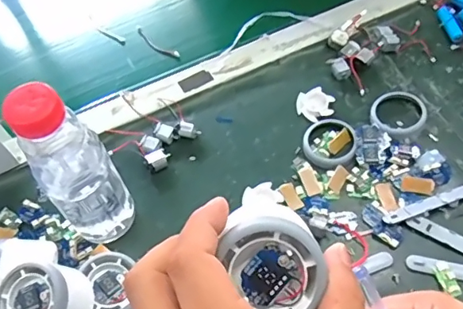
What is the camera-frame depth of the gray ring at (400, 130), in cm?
56.0
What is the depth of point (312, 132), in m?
0.544
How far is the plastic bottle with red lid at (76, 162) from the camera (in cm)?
44.7
